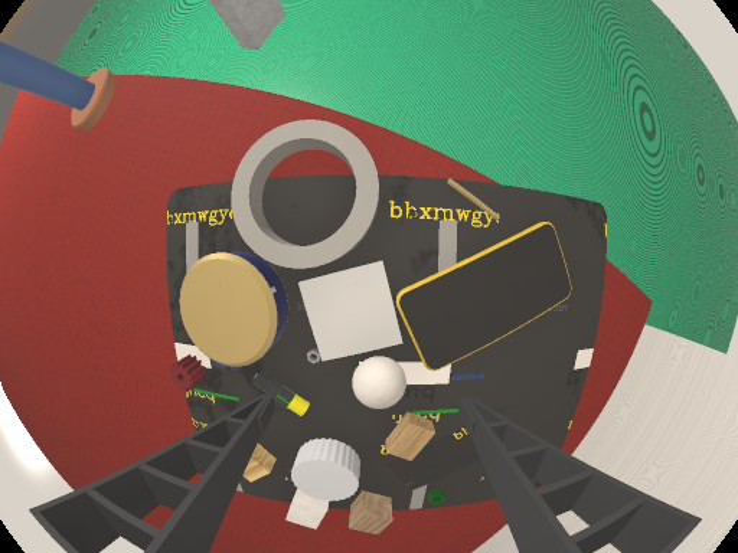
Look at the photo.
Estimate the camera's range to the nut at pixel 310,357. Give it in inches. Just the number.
8.2
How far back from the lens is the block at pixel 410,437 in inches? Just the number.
7.8
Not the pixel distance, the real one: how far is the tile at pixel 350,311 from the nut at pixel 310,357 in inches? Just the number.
2.0
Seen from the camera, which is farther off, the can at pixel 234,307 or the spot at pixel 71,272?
spot at pixel 71,272
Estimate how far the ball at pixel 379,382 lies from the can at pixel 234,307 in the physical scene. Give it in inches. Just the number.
4.4
